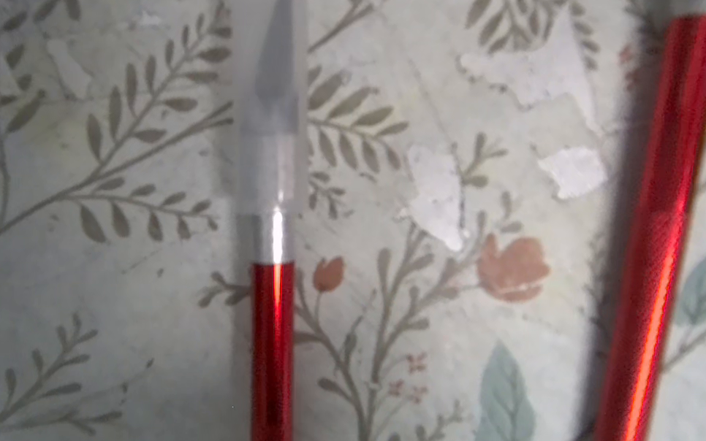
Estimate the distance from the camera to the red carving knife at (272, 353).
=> about 8.5 cm
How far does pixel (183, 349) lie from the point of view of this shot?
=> about 8.9 cm
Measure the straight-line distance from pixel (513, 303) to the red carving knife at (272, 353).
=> about 4.4 cm
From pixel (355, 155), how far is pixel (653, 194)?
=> about 4.8 cm
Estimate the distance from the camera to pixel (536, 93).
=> about 9.0 cm
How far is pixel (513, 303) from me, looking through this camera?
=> about 9.5 cm
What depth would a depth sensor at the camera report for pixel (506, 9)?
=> about 8.8 cm
